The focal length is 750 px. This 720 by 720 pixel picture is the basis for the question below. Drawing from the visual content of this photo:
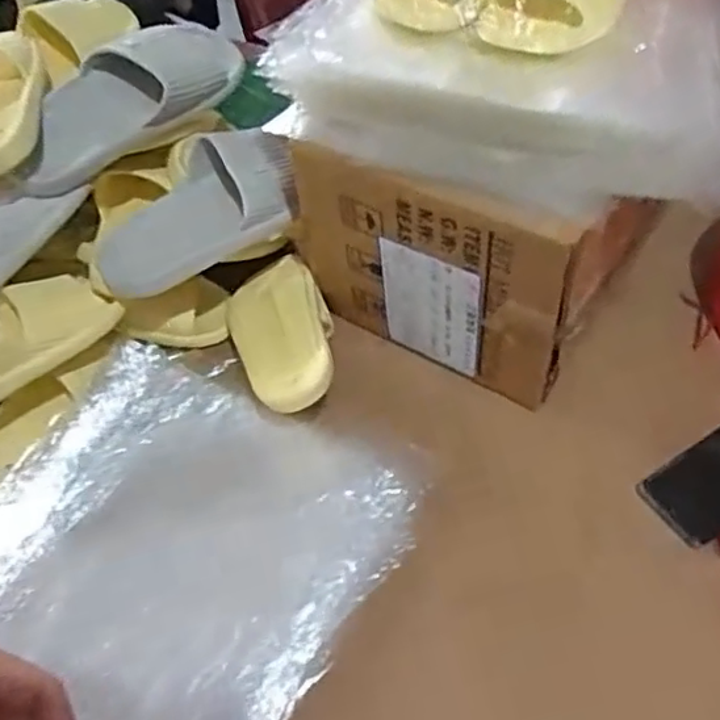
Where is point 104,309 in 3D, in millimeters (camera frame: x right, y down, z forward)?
(-256, -51, 751)

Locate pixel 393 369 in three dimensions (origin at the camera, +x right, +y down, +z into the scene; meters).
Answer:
(0.035, 0.010, 0.790)

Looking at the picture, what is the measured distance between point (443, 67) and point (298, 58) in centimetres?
11.8

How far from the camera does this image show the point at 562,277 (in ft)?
1.996

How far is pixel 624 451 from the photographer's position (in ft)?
2.414

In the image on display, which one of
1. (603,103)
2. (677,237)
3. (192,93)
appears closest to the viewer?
(603,103)

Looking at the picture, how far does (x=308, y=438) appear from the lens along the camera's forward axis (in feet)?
2.444

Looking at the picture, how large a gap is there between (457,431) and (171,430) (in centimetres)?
29.0

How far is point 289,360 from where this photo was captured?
27.96 inches

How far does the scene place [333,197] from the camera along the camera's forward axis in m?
0.687

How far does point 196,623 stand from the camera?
64.8 cm

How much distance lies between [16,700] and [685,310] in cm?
73.3

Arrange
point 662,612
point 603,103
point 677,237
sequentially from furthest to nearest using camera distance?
point 677,237 → point 662,612 → point 603,103

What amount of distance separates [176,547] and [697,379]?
0.539 meters

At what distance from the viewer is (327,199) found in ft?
2.267

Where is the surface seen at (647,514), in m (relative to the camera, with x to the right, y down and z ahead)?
(0.278, 0.149, 0.725)

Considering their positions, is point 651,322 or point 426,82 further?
point 651,322

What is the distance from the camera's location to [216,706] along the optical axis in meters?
0.605

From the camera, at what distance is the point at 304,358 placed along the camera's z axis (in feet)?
2.304

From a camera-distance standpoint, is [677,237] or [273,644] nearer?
[273,644]

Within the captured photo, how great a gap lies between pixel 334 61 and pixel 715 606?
582mm

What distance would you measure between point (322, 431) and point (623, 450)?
29.7 centimetres

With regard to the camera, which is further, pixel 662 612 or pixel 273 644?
pixel 662 612
